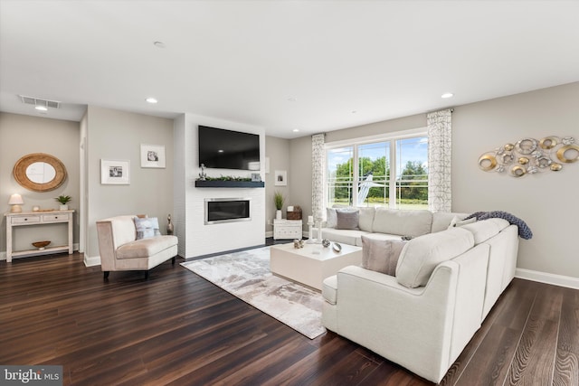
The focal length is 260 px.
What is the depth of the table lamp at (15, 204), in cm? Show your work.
Endpoints: (16, 193), (16, 213)
Actual size ≈ 36.1 cm
Apparent size = 213 − 193 = 20 px
Distance from the camera = focal length × actual size / apparent size = 260 × 36.1 / 20 = 469.3 cm
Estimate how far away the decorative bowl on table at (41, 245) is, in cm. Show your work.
Endpoints: (32, 245), (51, 242)
Actual size ≈ 36.1 cm
Apparent size = √((51 − 32)² + (245 − 242)²) = 19 px
Distance from the camera = focal length × actual size / apparent size = 260 × 36.1 / 19 = 494.0 cm
